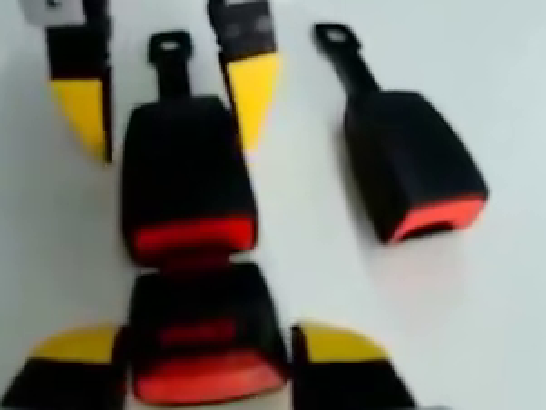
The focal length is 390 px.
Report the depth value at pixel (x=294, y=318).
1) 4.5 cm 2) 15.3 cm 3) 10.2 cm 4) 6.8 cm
2) 15.3 cm
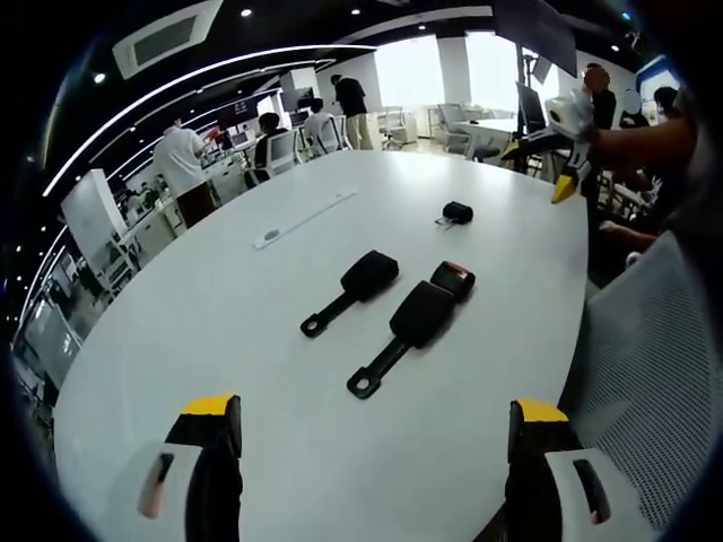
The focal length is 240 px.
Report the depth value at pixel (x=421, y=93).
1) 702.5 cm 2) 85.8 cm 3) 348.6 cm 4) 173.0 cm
3) 348.6 cm
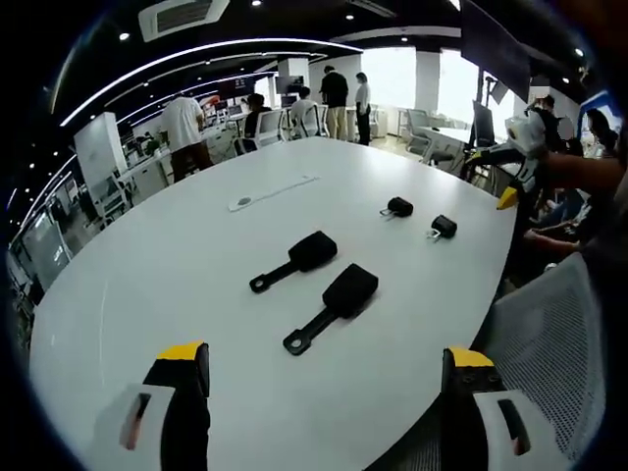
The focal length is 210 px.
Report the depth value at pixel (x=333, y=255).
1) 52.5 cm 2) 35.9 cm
2) 35.9 cm
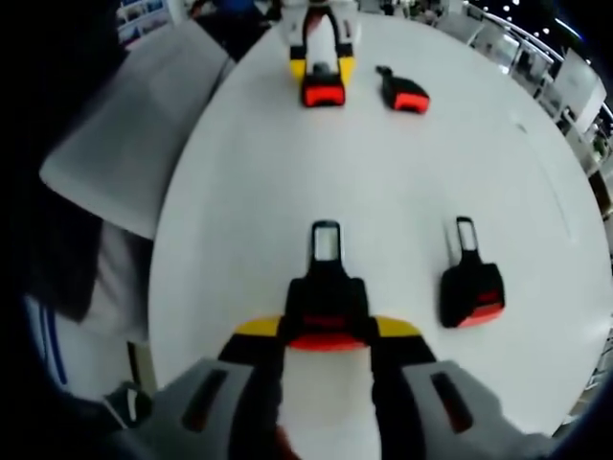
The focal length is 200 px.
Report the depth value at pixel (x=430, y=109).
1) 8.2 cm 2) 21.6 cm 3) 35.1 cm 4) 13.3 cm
2) 21.6 cm
